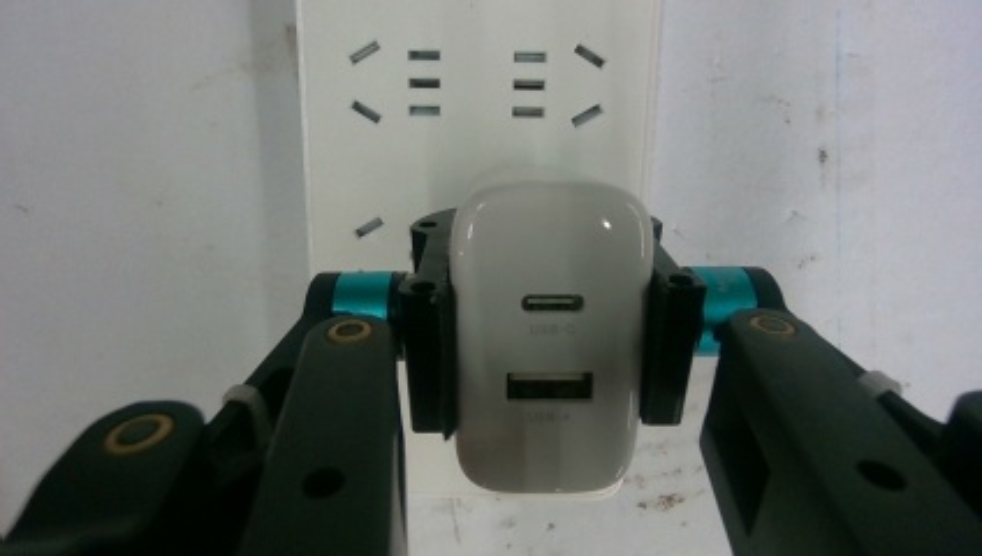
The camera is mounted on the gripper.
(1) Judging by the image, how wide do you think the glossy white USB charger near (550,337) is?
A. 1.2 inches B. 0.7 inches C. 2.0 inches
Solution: A
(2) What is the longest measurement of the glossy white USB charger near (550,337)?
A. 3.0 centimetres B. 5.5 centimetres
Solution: B
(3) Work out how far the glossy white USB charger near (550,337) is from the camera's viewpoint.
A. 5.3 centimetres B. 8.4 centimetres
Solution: B
